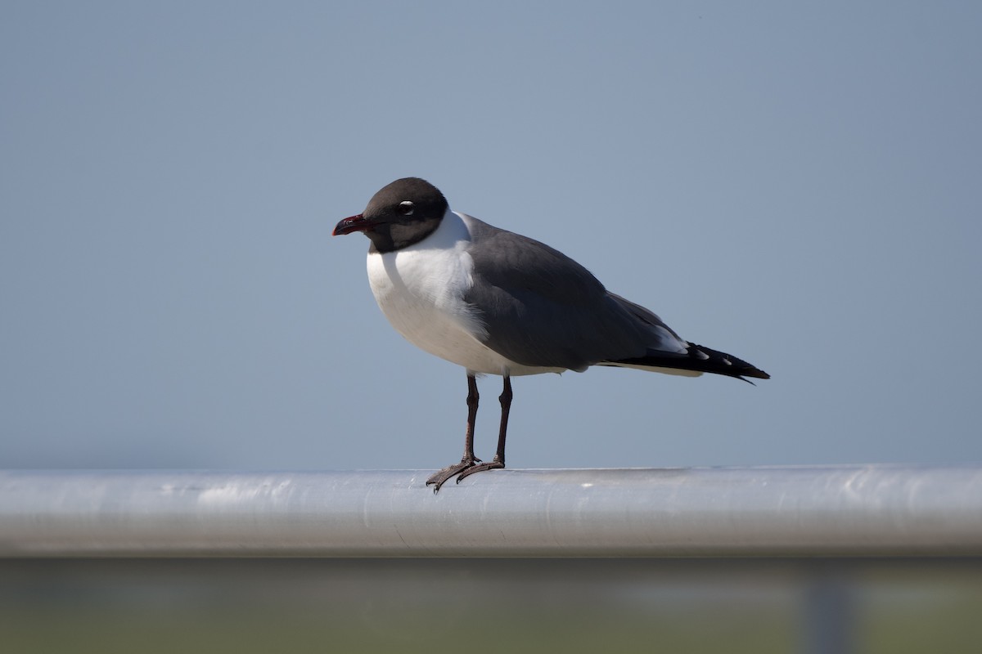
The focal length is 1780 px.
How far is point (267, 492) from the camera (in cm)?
97.8
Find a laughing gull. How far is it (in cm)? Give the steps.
Pixel: (506, 304)
Opposite edges: (333, 234), (769, 378)
Size in pixels = sqrt((769 - 333)^2 + (378 - 234)^2) = 459 px
Actual size: about 37.0 cm
Distance from the camera = focal length * actual size / size in pixels = 1780 * 37.0 / 459 = 143.5 cm
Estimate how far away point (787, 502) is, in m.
0.90
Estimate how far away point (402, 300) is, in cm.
138.6
